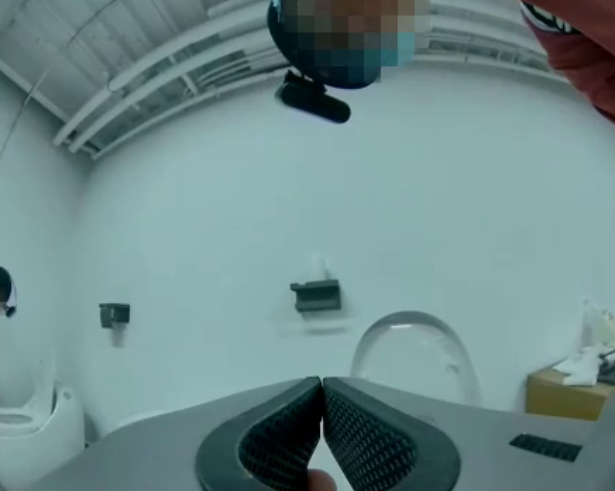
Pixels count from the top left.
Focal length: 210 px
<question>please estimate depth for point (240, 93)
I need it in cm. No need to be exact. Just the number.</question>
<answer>135</answer>
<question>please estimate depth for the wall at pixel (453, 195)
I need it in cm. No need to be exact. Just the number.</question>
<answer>81</answer>
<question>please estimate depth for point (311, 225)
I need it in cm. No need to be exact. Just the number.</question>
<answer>88</answer>
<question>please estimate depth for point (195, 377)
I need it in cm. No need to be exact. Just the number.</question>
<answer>74</answer>
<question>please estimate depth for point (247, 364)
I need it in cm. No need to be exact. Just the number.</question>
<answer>72</answer>
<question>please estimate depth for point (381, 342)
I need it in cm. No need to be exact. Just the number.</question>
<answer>51</answer>
